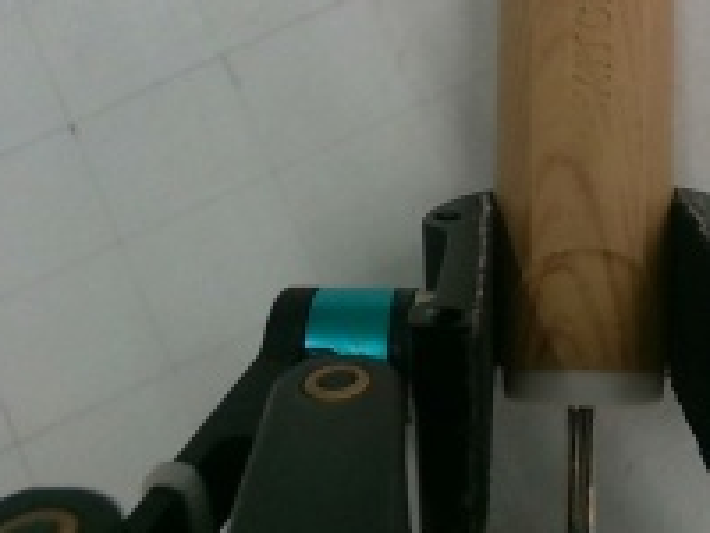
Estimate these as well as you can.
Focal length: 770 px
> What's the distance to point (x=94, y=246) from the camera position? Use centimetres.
The camera is 12.0 cm from point (x=94, y=246).
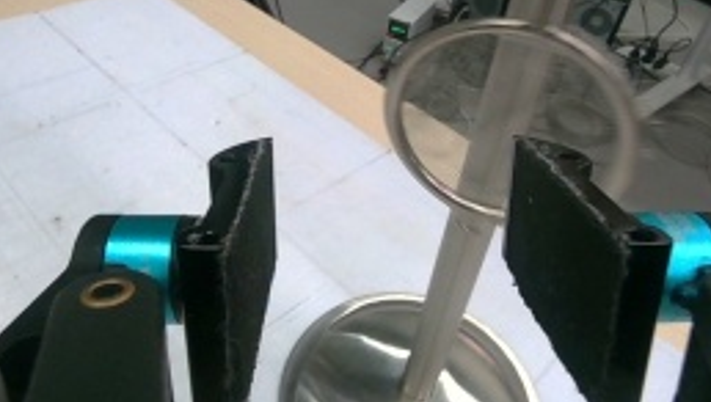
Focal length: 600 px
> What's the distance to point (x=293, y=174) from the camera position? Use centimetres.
The camera is 46.6 cm from point (x=293, y=174).
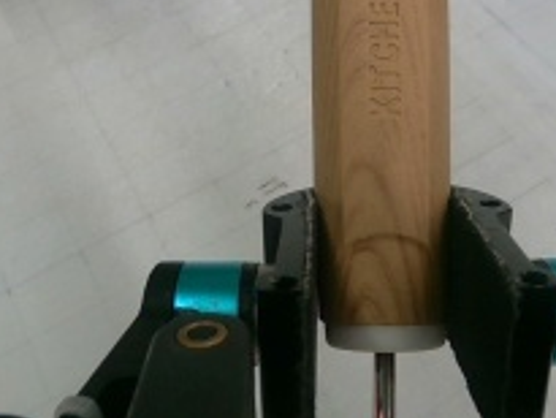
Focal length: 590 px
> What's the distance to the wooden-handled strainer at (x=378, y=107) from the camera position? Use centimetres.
The camera is 8.8 cm from the wooden-handled strainer at (x=378, y=107).
